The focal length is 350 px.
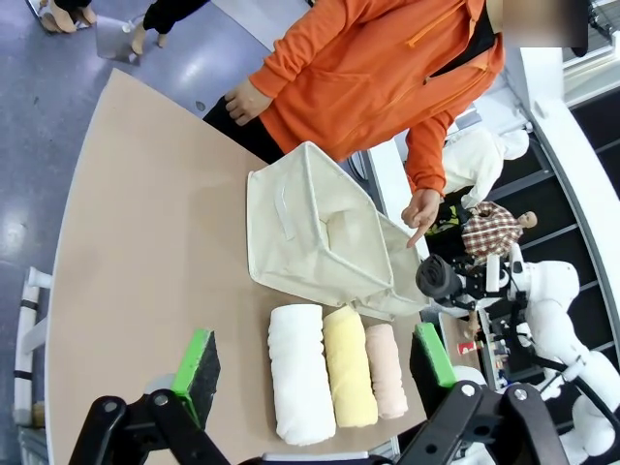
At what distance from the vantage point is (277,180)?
1.923ft

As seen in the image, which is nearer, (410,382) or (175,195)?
(175,195)

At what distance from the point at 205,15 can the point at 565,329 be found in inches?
115.14

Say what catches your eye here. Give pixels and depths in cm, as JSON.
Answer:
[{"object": "towels", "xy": [301, 372], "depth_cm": 47.2}]

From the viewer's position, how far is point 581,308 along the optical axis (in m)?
3.390

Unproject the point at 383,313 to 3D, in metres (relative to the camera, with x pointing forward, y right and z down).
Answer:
(0.883, 0.192, 0.195)

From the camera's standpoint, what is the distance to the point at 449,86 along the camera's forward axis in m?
0.683

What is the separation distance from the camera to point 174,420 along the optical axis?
0.279ft

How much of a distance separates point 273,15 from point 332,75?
2.712 metres

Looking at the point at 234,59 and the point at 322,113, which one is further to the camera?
the point at 234,59

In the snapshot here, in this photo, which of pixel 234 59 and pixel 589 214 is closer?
pixel 234 59

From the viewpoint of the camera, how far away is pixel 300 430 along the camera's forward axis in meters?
0.434

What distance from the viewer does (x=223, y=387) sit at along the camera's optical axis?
1.382 feet

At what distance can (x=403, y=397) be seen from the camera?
0.706 m

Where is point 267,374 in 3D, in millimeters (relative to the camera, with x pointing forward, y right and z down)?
(498, -62, 204)

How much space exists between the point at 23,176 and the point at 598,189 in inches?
214.30

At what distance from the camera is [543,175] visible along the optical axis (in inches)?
166.05

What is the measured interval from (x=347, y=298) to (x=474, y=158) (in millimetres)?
1924
